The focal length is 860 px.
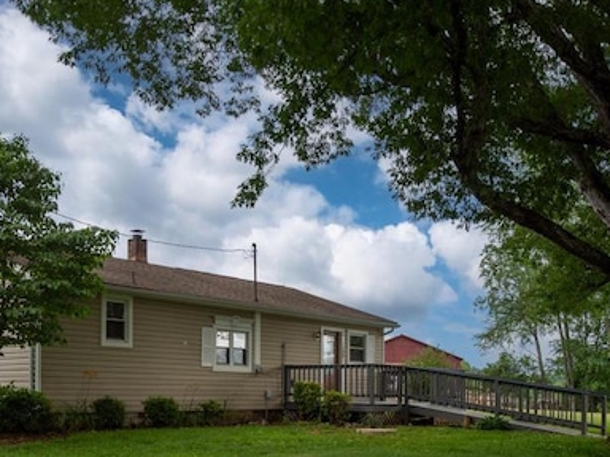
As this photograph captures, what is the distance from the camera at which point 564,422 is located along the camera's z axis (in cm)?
1893

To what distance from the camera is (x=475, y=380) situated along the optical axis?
2032 cm

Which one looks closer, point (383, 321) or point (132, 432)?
point (132, 432)

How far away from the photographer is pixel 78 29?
11595mm

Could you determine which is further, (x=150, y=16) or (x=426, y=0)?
(x=150, y=16)

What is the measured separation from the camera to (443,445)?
1461 centimetres

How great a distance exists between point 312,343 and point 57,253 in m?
10.3

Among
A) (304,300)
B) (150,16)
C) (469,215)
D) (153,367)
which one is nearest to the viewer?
(150,16)

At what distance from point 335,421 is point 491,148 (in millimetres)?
8938

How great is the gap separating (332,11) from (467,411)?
13.8 metres

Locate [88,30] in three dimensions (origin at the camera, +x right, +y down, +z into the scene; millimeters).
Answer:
(-3017, -2750, 11867)

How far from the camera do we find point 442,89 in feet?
35.9

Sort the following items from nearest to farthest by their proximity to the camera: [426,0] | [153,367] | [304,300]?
[426,0]
[153,367]
[304,300]

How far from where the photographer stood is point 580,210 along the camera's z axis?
19379mm

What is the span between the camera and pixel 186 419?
19.3m

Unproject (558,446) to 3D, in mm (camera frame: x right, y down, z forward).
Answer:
(4177, 3596, 14479)

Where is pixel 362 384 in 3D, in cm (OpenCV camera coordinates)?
(144, 390, 2176)

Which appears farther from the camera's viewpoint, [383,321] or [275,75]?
[383,321]

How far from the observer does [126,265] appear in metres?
22.0

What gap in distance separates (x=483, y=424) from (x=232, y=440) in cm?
654

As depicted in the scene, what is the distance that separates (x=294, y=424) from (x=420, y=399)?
324 centimetres

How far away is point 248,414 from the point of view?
2136 centimetres

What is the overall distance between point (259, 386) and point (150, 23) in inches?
455
